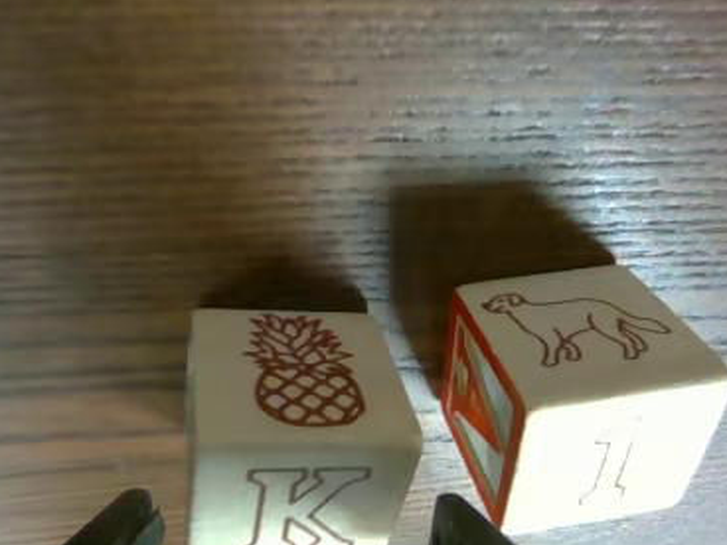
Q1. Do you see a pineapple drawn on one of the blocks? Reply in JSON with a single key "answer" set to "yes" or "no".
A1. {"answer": "yes"}

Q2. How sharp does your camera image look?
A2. Somewhat soft and slightly blurry.

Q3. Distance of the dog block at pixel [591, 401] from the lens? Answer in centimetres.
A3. 8.9 cm

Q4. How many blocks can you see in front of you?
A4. I can see two blocks.

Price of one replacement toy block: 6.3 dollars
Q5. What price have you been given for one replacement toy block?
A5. One replacement toy block costs 6.3 dollars.

